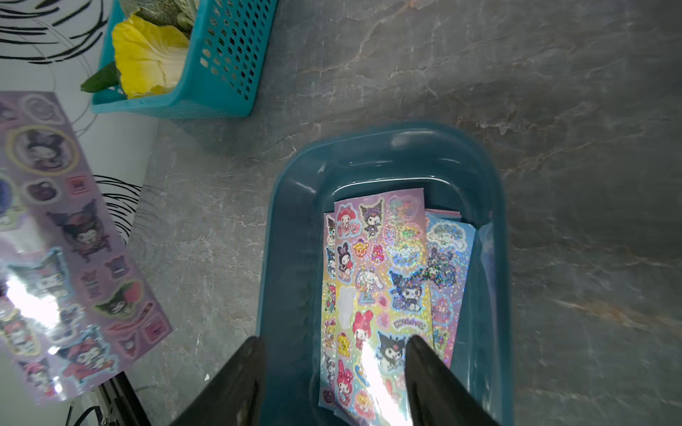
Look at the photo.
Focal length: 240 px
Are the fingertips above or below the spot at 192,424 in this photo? Above
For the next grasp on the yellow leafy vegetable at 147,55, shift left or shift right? Left
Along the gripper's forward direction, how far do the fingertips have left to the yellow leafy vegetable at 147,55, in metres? 0.315 m
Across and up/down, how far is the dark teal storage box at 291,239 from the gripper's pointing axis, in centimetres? Left by 4.2 cm, down by 3.5 cm
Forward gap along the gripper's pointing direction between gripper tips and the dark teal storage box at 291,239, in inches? 5.0 in
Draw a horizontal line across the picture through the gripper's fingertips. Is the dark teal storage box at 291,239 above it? Yes
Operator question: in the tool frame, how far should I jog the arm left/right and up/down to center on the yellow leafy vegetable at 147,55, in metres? Left by 0.257 m, up by 0.121 m
